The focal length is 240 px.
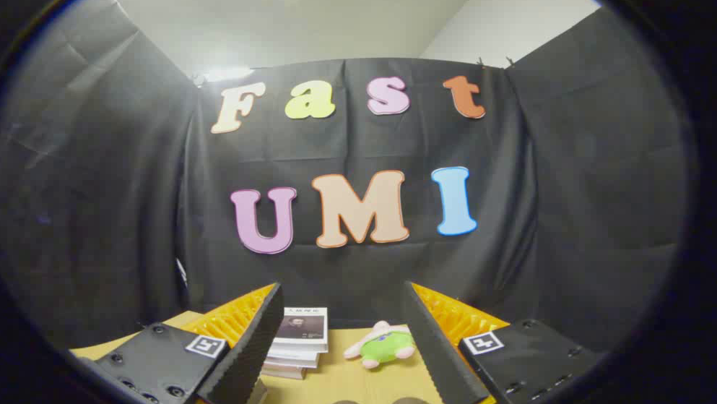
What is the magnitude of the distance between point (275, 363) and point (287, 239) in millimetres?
618

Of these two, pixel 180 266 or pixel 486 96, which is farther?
pixel 486 96

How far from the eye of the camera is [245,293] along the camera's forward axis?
3.061 ft

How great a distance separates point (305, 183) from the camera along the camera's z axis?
0.99 meters

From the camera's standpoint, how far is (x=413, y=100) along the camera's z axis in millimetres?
1039

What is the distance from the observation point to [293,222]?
3.194 ft

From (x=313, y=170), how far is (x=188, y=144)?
28.84 inches

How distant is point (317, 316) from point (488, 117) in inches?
49.38

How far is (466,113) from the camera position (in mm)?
1025

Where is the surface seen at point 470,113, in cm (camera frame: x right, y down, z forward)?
(57.2, -50.7, 102.5)

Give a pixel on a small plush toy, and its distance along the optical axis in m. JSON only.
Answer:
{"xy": [384, 345], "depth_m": 0.493}

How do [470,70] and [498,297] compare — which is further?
[470,70]

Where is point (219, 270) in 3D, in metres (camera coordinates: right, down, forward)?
(-0.657, 0.382, 0.944)

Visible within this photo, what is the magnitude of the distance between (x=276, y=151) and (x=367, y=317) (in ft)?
3.10

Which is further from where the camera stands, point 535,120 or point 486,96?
point 486,96

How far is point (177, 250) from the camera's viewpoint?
0.89 meters

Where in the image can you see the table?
(328, 395)

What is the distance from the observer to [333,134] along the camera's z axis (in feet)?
3.35

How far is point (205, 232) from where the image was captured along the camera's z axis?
96.6cm
